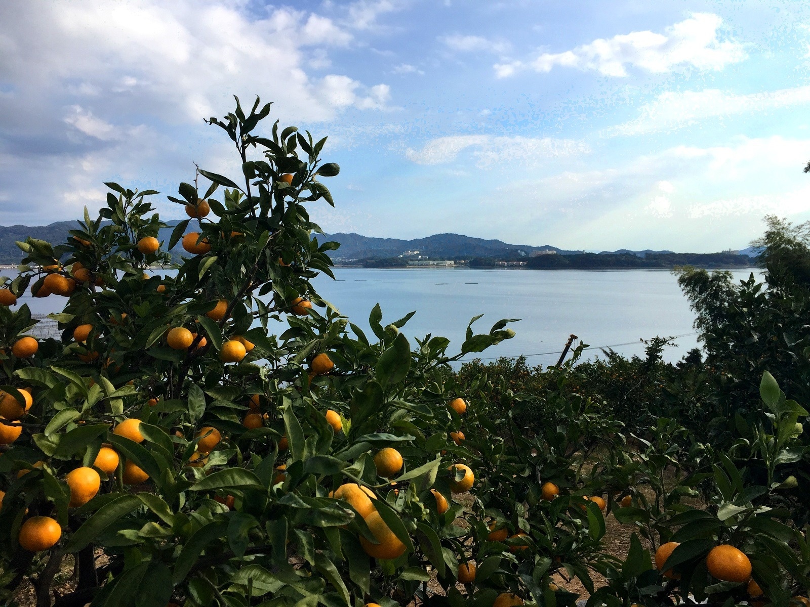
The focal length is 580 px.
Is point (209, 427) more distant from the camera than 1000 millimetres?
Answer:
no
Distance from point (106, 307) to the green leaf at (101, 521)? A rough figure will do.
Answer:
around 339 millimetres
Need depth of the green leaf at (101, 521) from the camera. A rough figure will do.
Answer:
around 707 millimetres
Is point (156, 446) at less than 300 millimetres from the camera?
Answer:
no
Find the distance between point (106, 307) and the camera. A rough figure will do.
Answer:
around 901 millimetres
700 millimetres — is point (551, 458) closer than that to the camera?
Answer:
no
